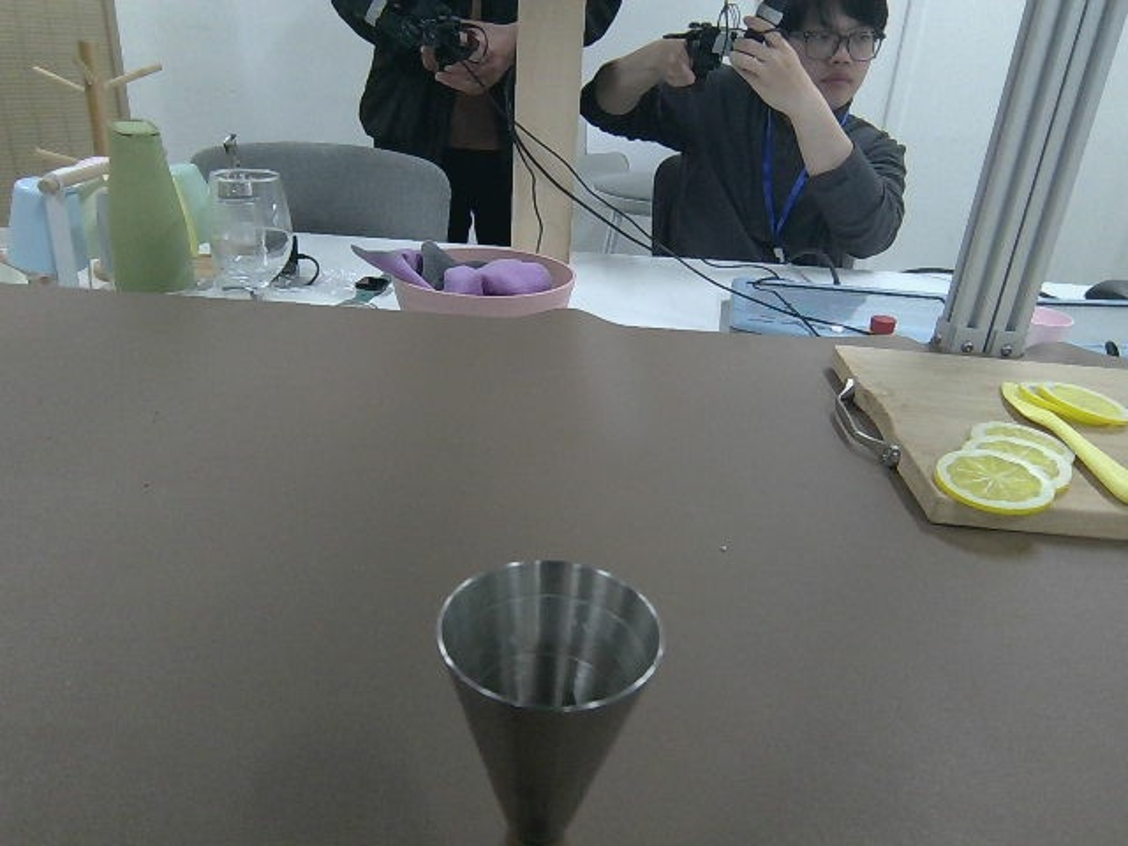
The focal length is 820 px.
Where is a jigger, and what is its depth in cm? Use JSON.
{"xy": [549, 677], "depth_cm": 19.6}
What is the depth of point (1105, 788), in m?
0.286
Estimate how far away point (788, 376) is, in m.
0.629
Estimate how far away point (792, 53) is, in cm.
110.9
